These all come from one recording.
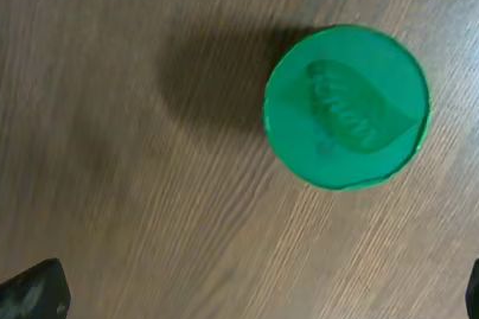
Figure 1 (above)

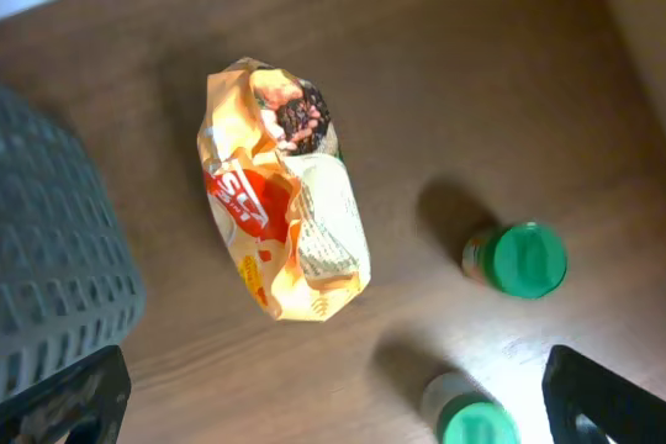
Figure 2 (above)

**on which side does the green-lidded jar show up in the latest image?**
Right

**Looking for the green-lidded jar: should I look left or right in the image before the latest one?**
Right

